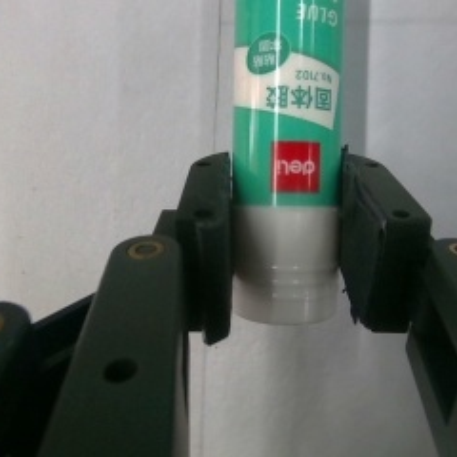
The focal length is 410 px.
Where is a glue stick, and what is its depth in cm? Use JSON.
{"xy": [284, 160], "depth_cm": 9.1}
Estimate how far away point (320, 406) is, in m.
0.128
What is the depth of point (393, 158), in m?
0.115
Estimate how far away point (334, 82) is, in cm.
9.2
